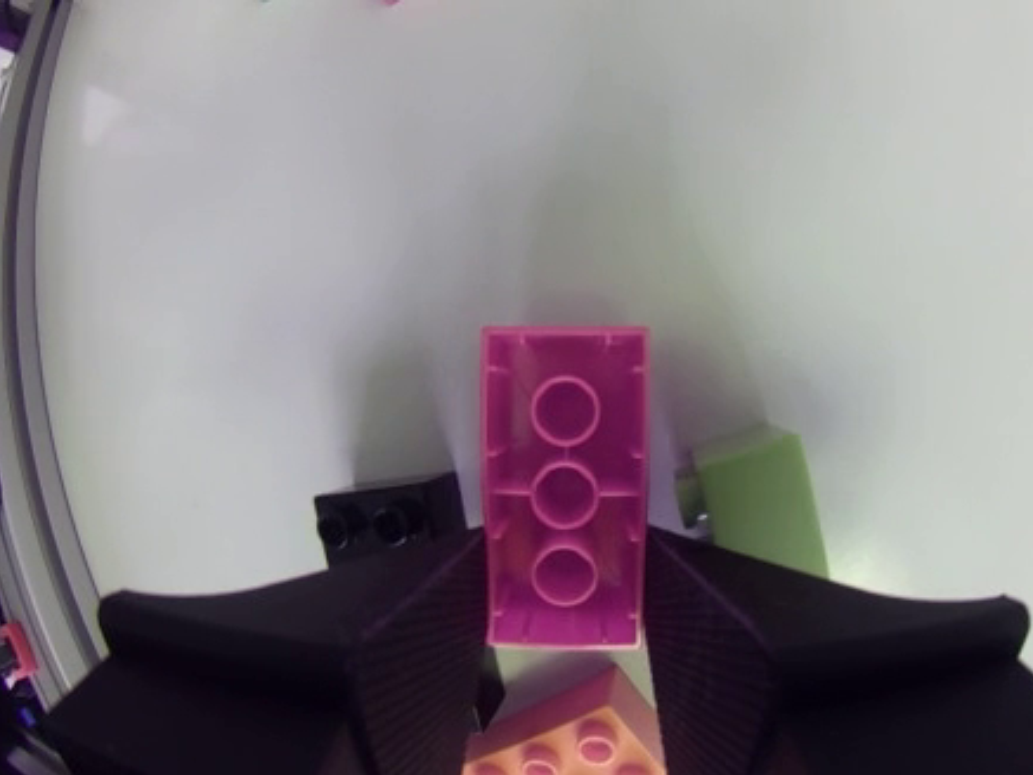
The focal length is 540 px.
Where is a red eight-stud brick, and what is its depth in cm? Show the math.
Position in the image: (566, 476)
Edge pixels: (483, 489), (648, 489)
Apparent span = 648 - 483 = 165 px
Real span ≈ 3.2 cm
Depth = focal length · real span / apparent span = 540 · 3.2 / 165 = 10.5 cm
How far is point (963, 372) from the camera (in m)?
0.107
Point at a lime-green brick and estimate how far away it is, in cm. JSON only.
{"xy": [759, 499], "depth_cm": 9.6}
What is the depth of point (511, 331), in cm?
10.3
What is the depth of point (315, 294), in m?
0.136
